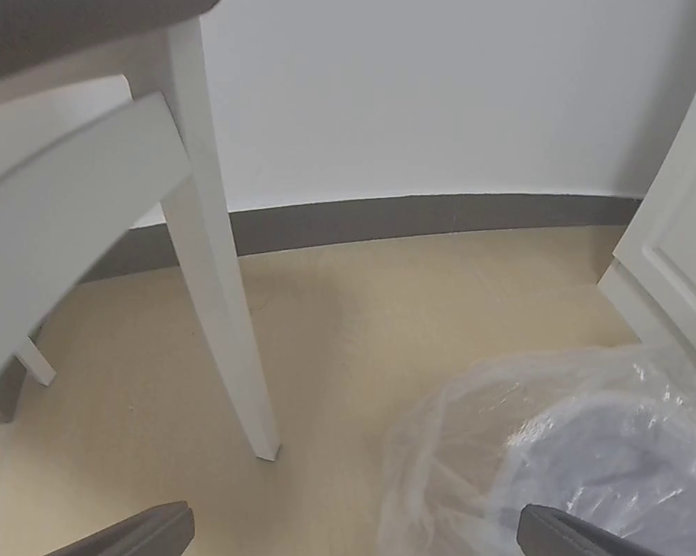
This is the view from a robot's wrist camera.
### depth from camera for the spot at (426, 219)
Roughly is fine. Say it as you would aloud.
seventy-two centimetres

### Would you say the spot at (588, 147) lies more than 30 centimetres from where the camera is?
yes

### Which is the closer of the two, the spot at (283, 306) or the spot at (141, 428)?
the spot at (141, 428)

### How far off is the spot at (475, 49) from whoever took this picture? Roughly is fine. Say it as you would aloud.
fifty-one centimetres

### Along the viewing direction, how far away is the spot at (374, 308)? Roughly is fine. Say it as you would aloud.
fifty-eight centimetres

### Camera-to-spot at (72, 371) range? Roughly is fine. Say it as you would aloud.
forty-five centimetres

